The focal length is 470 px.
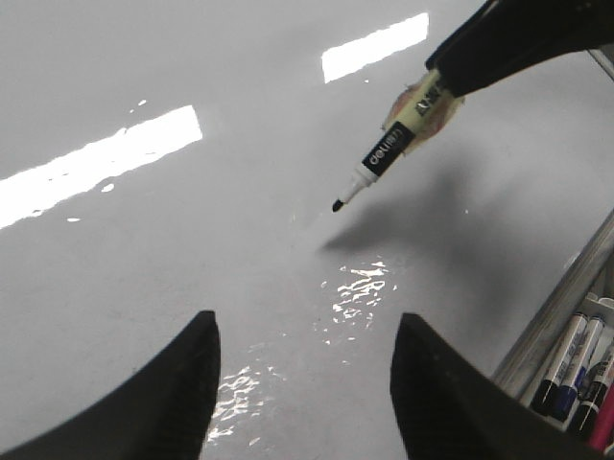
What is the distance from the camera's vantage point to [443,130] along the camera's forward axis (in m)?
0.37

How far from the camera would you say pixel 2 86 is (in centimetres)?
23.5

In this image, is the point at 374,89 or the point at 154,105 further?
the point at 374,89

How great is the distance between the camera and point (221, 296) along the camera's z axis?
23.7 cm

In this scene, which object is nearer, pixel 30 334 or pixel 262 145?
pixel 30 334

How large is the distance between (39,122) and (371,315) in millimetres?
200

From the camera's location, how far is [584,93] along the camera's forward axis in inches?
19.19

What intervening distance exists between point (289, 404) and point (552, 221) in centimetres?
26.4

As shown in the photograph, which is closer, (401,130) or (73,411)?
(73,411)

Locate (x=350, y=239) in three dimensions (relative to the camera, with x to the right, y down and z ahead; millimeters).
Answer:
(26, 17, 285)

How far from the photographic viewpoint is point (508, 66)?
21.5 cm

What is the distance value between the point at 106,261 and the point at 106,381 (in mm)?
54

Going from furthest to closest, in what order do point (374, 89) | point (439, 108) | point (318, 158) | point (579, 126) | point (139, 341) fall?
point (579, 126) > point (374, 89) > point (318, 158) > point (439, 108) > point (139, 341)

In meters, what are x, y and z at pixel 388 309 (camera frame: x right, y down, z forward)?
(0.047, 0.057, 0.276)

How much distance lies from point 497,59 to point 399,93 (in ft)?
0.48

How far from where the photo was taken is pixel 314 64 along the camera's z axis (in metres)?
0.34

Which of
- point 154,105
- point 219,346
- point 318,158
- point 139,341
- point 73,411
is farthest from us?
point 318,158

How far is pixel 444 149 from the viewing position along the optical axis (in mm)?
357

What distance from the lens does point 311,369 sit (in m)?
0.24

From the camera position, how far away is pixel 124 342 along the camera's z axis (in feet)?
0.69

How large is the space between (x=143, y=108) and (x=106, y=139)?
0.095 ft

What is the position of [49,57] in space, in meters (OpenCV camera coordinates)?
(-0.136, -0.081, 0.252)

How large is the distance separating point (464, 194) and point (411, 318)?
0.840 feet
